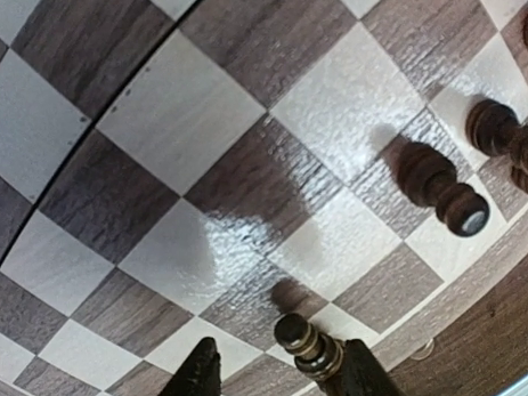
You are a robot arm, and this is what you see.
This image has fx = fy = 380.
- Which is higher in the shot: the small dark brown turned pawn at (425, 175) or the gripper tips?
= the small dark brown turned pawn at (425, 175)
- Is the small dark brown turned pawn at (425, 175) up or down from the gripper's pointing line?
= up
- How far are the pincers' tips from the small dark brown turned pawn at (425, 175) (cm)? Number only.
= 6.1
